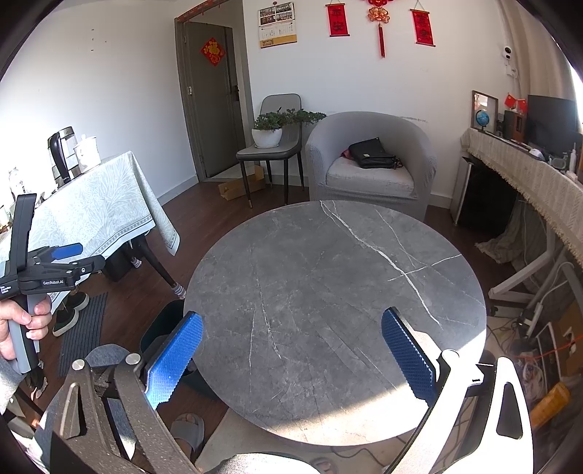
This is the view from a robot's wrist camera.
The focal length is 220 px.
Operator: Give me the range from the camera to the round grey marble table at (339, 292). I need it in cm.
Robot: Close to 30.3 centimetres.
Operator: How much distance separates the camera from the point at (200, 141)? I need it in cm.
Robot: The depth is 218.7 centimetres.
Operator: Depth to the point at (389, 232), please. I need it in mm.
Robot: Around 406 millimetres.
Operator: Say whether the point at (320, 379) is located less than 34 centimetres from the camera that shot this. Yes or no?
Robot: Yes.
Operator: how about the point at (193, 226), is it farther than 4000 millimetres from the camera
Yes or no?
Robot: No.
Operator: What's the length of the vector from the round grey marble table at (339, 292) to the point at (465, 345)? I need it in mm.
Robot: I'd say 197 millimetres.
